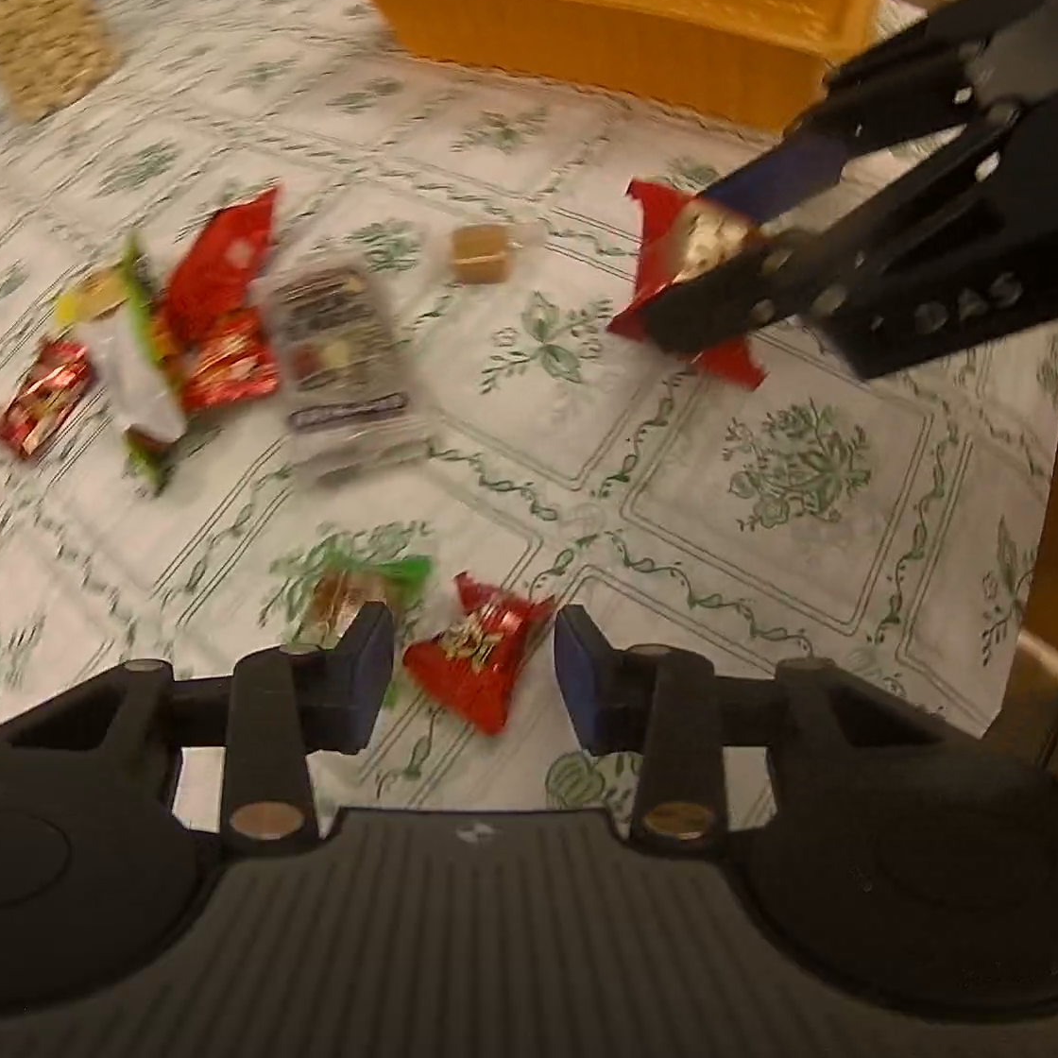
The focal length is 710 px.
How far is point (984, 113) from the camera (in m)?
0.107
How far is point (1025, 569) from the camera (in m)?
0.161
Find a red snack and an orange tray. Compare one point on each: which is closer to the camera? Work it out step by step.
Red snack: pixel (469, 670), depth ≈ 16.0 cm
Orange tray: pixel (646, 13), depth ≈ 23.3 cm
Depths: 16.0 < 23.3
Closer to the camera: red snack
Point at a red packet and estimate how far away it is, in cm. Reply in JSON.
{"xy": [211, 282], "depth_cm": 23.2}
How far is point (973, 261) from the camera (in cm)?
8.8
